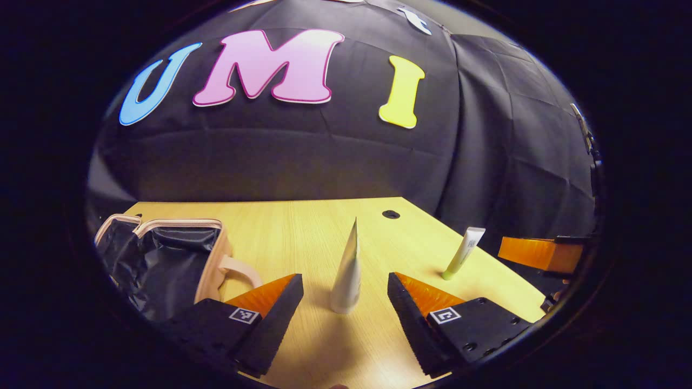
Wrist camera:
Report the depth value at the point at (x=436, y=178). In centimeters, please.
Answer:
68.0 cm
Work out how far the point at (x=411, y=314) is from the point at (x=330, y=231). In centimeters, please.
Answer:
34.0 cm
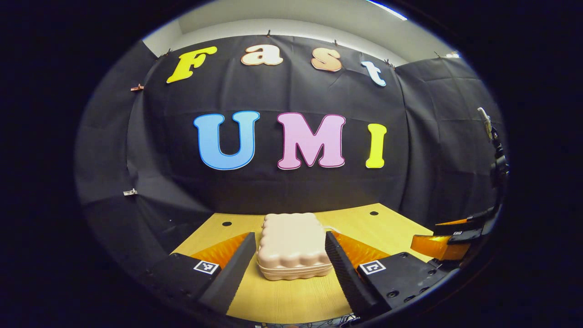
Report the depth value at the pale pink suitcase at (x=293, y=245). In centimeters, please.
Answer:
39.2 cm
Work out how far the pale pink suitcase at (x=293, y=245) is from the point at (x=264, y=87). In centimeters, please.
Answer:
82.7 cm
